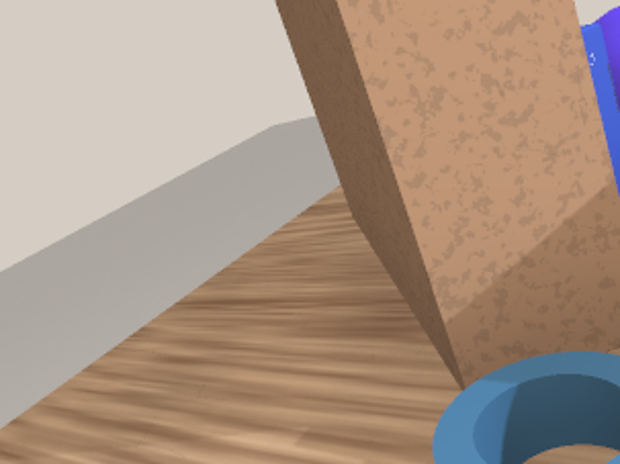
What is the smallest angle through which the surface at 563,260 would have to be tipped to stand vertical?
About 0°
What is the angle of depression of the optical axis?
About 17°
